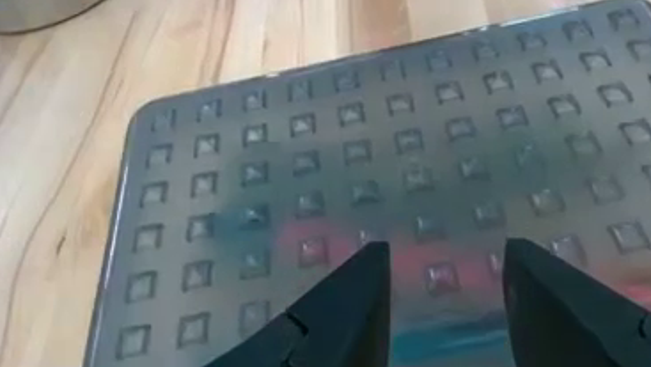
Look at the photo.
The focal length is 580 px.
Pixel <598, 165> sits 0.21 meters from the camera.
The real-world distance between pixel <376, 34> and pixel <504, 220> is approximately 0.16 meters.
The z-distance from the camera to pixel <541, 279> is 0.08 meters.
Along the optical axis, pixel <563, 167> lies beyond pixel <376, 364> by 0.13 meters.
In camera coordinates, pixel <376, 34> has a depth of 0.33 meters.
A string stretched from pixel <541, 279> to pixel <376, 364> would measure 0.03 meters.
